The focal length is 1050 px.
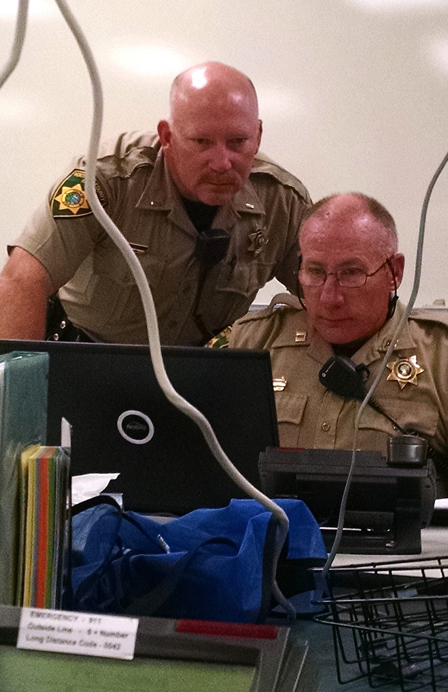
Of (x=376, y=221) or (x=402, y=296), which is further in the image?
(x=402, y=296)

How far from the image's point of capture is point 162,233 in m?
2.66

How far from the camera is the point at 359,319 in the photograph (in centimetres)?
210

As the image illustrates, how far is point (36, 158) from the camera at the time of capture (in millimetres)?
3430

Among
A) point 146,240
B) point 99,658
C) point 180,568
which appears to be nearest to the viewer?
point 99,658

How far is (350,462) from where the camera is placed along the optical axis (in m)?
1.37

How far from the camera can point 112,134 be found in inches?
129

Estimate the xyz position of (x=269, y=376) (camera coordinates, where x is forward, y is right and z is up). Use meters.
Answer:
(1.38, 0.06, -0.04)

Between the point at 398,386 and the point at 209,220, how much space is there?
770mm

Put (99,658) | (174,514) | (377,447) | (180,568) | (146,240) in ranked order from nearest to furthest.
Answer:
(99,658), (180,568), (174,514), (377,447), (146,240)

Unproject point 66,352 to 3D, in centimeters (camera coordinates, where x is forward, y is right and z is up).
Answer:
(144, -21, -1)

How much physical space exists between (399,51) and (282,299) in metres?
1.11

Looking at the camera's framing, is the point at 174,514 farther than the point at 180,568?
Yes

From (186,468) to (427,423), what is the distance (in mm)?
822

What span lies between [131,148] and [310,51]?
83cm

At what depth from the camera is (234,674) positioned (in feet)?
1.73

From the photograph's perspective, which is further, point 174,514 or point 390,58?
point 390,58

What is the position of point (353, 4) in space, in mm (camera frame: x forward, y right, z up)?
(3131, 388, 1027)

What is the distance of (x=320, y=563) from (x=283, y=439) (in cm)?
107

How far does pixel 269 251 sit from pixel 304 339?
0.55 m

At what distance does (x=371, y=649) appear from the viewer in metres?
0.90

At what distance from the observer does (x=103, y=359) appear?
4.66 ft

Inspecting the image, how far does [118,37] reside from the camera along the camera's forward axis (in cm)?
335
